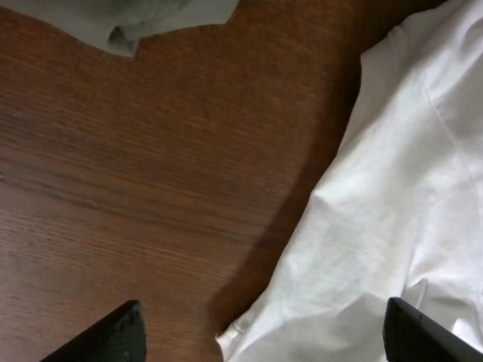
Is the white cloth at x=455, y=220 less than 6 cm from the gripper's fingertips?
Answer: no
